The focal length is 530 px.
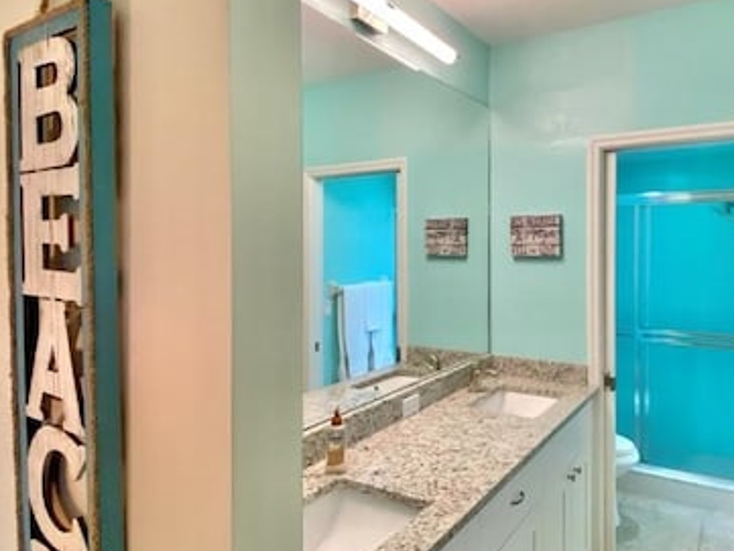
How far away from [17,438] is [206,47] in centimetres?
62

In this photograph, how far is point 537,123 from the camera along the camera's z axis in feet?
8.07

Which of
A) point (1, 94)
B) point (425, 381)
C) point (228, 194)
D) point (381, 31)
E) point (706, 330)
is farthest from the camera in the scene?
point (706, 330)

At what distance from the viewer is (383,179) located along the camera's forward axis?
2153 millimetres

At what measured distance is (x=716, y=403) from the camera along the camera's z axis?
3.58 m

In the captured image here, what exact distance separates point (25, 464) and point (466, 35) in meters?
2.30

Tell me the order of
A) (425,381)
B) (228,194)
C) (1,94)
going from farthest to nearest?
(425,381) → (1,94) → (228,194)

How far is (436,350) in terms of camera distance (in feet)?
7.87

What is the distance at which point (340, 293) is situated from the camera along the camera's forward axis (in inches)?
76.6

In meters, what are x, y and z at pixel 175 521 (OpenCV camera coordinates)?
(-0.21, 0.28, 0.67)

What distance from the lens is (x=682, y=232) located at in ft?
12.2

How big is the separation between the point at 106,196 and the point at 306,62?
4.05 ft

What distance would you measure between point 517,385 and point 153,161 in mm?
2158

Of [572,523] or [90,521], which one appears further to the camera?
[572,523]

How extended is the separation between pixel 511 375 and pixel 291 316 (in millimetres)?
2112

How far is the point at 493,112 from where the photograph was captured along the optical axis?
103 inches

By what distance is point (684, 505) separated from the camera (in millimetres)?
3061

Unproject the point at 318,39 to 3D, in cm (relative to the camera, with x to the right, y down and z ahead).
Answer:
(-15, -78, 176)

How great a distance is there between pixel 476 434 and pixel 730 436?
2.81 m

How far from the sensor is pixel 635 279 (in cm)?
390

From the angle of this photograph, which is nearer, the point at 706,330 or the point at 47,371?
the point at 47,371

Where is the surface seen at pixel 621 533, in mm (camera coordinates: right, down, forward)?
(1393, 1393, 2792)

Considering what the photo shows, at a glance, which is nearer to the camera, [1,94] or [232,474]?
[232,474]
